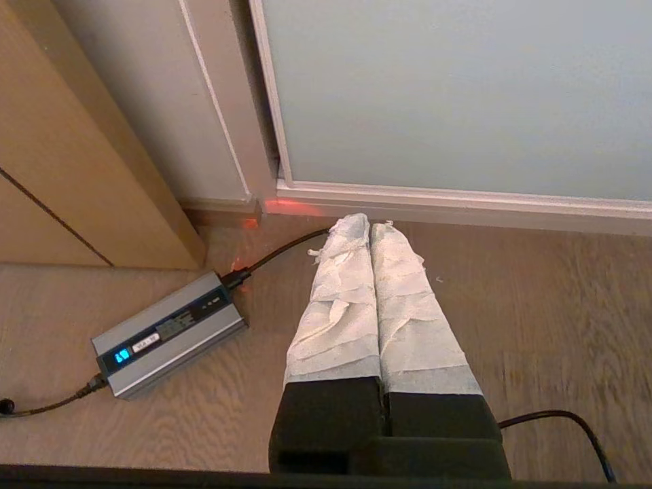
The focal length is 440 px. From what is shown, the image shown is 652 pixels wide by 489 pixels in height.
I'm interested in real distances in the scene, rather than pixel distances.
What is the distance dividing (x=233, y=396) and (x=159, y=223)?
28.9 centimetres

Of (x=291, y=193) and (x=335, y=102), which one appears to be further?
(x=291, y=193)

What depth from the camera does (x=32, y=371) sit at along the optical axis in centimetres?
70.1

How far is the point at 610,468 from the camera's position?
620 millimetres

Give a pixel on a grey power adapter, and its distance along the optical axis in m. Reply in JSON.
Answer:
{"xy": [169, 333], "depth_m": 0.665}

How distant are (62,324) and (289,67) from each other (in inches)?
22.49

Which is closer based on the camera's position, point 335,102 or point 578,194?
point 335,102

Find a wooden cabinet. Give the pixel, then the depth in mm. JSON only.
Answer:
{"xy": [2, 143], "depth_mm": 444}

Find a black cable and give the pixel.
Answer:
(299, 240)

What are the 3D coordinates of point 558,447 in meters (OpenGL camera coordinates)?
(0.340, -0.296, -0.635)

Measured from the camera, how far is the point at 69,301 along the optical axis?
29.46 inches

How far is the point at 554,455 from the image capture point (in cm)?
63.1

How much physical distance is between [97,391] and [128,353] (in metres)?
0.100

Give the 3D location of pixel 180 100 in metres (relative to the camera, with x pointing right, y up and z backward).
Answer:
(-0.181, 0.178, -0.543)

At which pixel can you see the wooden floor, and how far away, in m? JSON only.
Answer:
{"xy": [600, 320], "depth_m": 0.714}

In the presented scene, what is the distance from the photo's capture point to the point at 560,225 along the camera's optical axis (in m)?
0.773

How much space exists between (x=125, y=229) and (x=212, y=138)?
0.578 feet

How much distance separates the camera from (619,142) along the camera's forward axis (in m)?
0.597

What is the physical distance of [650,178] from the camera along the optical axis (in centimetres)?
66.8

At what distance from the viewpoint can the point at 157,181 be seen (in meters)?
0.554
